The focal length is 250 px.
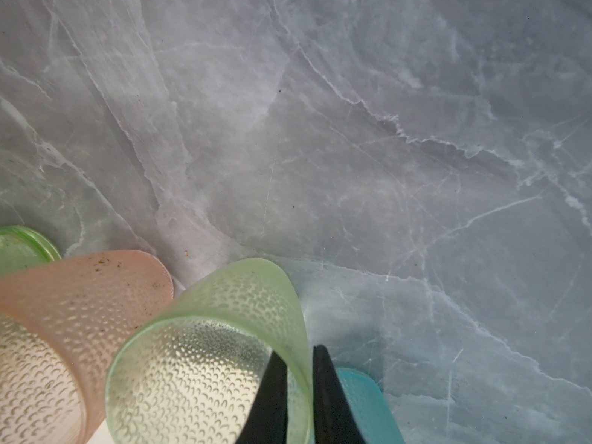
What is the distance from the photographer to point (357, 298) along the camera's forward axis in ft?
0.536

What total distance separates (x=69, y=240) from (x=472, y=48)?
0.260m

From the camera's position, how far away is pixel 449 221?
14.8 cm

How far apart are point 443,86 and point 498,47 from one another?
0.104 feet

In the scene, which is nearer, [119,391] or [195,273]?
[119,391]

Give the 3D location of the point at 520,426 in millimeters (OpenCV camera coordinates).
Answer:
(157, 133, 176)

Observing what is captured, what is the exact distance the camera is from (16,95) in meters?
0.150

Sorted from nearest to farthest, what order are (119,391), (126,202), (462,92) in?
(119,391) → (462,92) → (126,202)

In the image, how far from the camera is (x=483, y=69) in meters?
0.129

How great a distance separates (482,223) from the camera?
147mm

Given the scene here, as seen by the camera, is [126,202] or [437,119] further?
[126,202]

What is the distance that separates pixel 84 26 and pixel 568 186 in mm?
283

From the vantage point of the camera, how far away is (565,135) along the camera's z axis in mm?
133

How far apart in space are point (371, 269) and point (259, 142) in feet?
0.326

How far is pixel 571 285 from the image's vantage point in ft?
0.497

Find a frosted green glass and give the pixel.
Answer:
(206, 359)

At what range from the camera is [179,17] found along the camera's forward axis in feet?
0.442

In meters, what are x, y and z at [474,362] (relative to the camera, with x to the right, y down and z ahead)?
(0.119, 0.087, 0.168)
